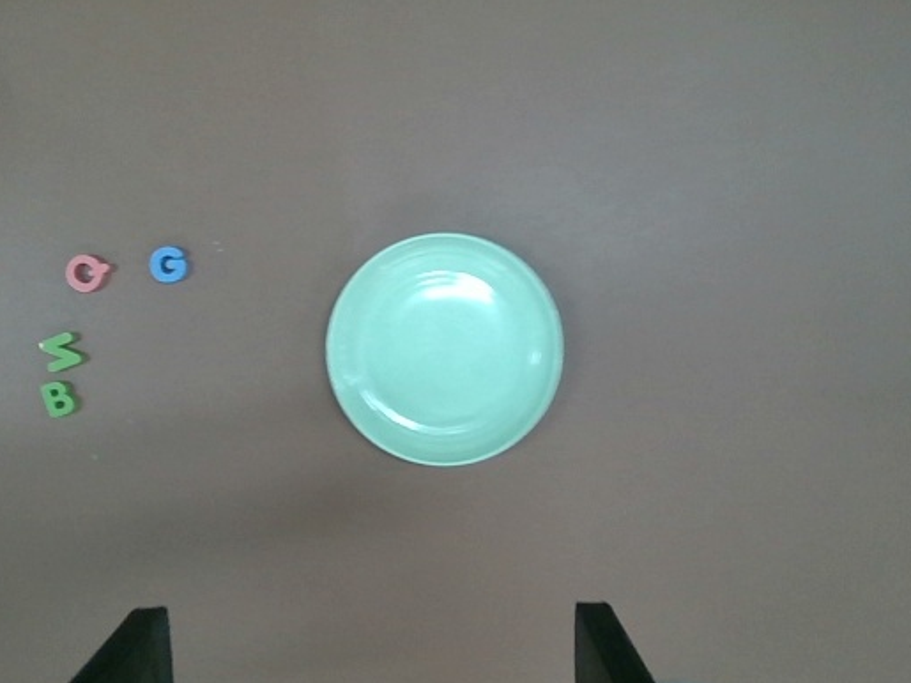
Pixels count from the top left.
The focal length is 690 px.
(1) Hey, how wide's the mint green plate seen at (443, 329), in inches? Answer in JSON.
Solution: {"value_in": 7.8}
